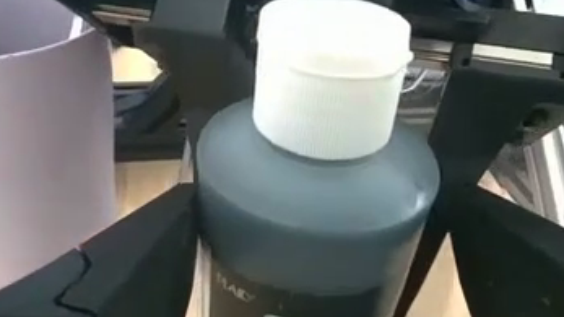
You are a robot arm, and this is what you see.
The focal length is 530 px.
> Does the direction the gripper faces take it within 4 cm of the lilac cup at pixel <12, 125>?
no
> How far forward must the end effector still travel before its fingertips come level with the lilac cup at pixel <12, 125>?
2.5 in
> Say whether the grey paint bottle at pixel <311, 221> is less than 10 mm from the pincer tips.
no
